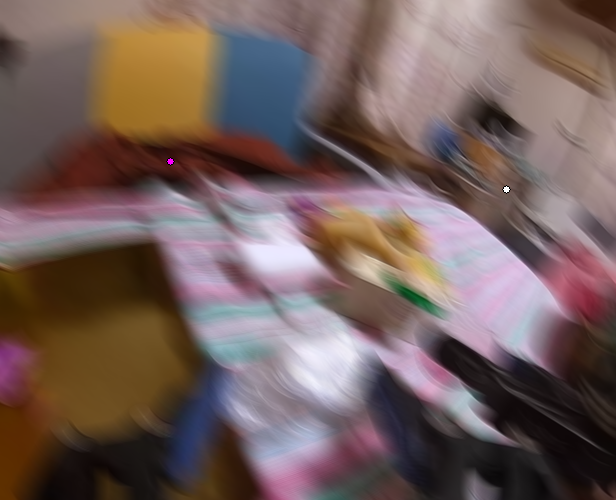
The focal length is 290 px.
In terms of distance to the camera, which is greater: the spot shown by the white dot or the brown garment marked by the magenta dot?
the spot shown by the white dot
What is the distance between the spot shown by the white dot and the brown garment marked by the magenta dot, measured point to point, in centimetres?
roughly 272.3cm
